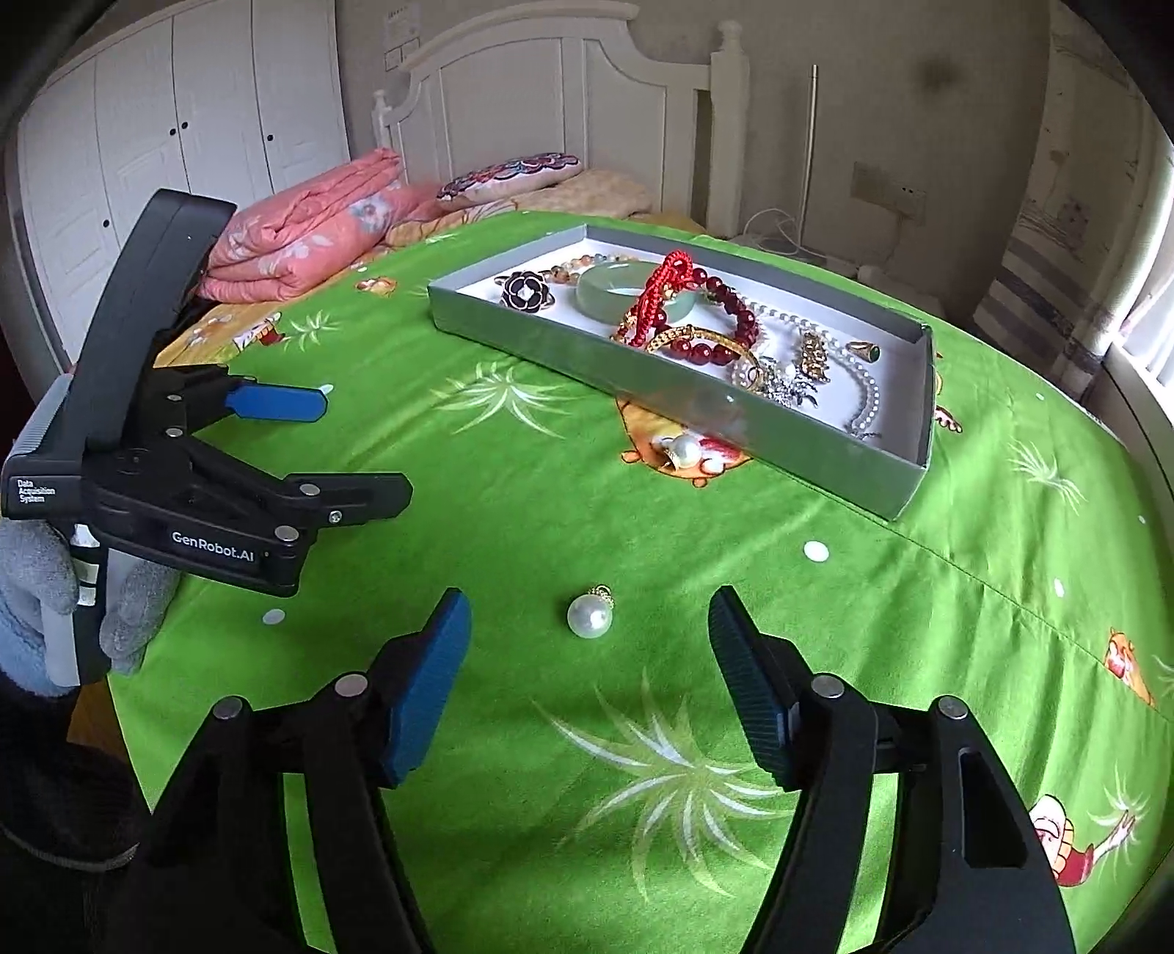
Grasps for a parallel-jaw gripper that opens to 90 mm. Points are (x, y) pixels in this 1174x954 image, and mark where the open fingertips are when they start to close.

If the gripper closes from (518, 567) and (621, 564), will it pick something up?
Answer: No

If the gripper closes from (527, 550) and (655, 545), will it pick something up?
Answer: No

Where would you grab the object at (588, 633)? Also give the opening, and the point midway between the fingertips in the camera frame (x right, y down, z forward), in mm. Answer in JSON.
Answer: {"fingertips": [[535, 618], [646, 614]], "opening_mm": 35, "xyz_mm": [0, 42, 139]}

